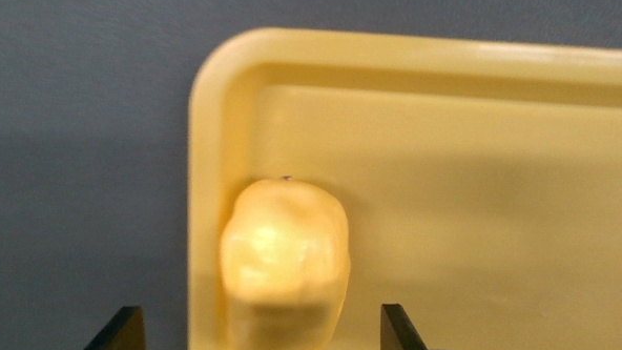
How far to the side of the end effector does the potato lie, in cm? No need to be exact. Just the number. Positive means left.
Answer: -1
How far to the side of the end effector does the tray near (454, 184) lie, in cm? No need to be exact. Just the number. Count left as positive.
Answer: -10
how far away is the tray from the camera in this shot
Use cm. No need to be exact. Just the number.
Answer: 21
Along the direction of approach, how far does the potato lie ahead of the tips, in cm? No need to be exact. Just the number.
Answer: 2
To point my fingers straight at the potato, up or down in my image?
Answer: up
